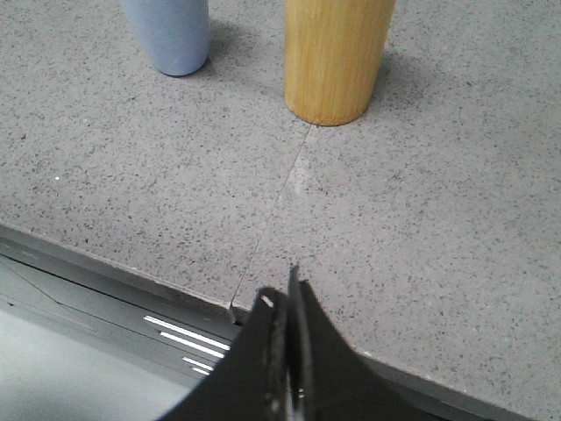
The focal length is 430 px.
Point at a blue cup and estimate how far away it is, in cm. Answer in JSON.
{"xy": [172, 28], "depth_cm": 36.1}
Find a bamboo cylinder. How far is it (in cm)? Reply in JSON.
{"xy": [334, 37], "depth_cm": 30.6}
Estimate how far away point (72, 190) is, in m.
0.350
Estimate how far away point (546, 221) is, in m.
0.332
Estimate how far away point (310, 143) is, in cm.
37.4
